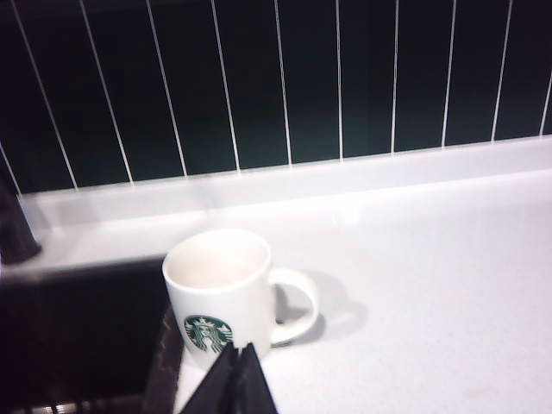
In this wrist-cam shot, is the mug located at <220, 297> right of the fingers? Nope
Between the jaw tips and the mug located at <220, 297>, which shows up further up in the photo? The mug located at <220, 297> is further up in the photo.
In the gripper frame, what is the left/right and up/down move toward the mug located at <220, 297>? It's 3.8 cm to the left and 12.3 cm down in the gripper's frame.
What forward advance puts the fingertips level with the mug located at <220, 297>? 14.3 cm in the pointing direction.
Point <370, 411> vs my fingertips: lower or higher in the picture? Point <370, 411> is lower in the picture.
